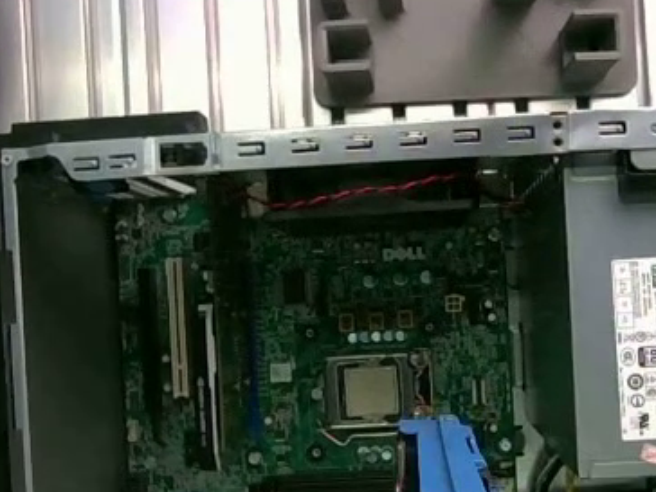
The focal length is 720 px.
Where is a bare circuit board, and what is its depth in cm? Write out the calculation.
Location: (282, 375)
Opposite edges: (124, 393), (510, 376)
Size in pixels = √((510 − 124)² + (393 − 376)²) = 386 px
Actual size ≈ 24.1 cm
Distance from the camera = focal length × actual size ÷ size in pixels = 720 × 24.1 ÷ 386 = 45.0 cm
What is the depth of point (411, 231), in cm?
44.4
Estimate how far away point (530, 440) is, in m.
0.454
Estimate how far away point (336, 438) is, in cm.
44.4
